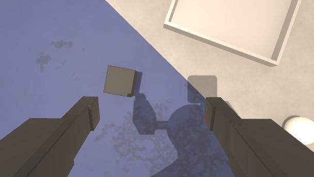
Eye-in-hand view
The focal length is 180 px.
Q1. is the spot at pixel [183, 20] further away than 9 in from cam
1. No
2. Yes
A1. 2. Yes

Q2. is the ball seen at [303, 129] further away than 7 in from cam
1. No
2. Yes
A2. 2. Yes

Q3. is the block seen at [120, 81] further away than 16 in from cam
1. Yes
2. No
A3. 2. No

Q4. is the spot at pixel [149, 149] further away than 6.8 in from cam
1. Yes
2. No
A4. 1. Yes

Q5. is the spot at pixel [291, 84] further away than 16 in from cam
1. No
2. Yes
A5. 1. No

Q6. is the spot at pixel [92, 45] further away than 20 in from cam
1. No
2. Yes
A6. 1. No

